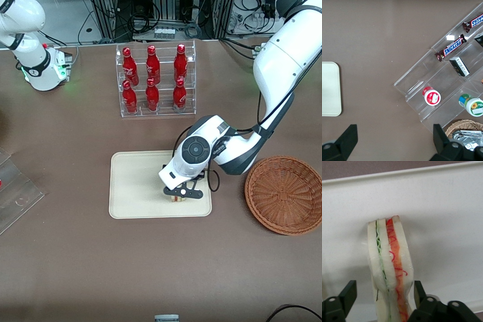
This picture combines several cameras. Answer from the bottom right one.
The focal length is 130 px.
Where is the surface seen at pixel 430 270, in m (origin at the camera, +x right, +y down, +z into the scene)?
(0.049, 0.051, 0.232)

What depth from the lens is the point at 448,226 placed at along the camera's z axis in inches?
8.48

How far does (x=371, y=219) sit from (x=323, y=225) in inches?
2.78

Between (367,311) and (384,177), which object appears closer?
(384,177)

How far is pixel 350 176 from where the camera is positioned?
175mm

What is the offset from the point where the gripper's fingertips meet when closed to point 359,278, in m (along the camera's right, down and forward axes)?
(-0.053, 0.008, 0.054)

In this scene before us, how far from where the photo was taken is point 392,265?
14.1 cm

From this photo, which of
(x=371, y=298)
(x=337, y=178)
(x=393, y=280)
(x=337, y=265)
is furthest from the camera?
(x=371, y=298)

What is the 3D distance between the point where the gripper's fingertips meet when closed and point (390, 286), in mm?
23

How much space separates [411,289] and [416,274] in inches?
1.25

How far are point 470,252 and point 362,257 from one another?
0.187 m

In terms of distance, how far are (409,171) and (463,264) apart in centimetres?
18.1

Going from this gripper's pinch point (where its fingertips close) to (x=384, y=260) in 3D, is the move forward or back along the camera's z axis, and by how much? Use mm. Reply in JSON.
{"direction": "back", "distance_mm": 20}

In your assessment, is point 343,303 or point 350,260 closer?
point 343,303

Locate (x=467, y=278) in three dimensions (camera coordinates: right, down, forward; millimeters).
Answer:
(123, 70, 250)

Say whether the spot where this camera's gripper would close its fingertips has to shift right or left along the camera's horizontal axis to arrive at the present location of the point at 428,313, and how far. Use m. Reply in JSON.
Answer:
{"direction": "right", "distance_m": 0.038}

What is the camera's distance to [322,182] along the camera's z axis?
16.5 centimetres

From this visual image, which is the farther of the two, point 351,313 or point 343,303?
point 351,313

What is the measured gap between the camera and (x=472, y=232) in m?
0.225

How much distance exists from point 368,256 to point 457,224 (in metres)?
0.152

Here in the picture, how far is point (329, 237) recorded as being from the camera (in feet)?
0.626

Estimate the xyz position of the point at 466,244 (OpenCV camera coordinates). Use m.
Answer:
(0.109, 0.004, 0.230)

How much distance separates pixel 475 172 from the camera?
0.652ft

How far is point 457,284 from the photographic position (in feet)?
0.821

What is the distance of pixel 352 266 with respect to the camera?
208 millimetres

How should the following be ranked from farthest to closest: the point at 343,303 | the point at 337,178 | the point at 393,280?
the point at 337,178, the point at 393,280, the point at 343,303

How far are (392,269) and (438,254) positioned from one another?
11.4 cm
